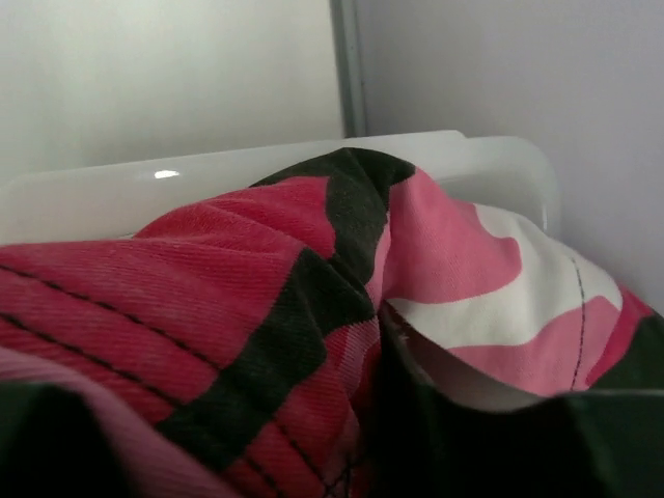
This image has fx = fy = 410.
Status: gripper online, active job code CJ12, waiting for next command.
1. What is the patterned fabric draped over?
The rim of a white plastic container
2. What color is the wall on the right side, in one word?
Gray
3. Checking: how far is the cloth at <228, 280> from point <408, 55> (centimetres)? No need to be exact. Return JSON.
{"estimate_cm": 22}
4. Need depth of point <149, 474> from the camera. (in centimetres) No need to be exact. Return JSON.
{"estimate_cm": 5}
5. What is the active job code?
CJ12
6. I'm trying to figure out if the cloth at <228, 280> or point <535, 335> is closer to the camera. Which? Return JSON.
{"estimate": "cloth at <228, 280>"}
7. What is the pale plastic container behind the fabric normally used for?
It is used for holding or storing things.
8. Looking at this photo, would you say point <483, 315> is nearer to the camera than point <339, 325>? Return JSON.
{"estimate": false}
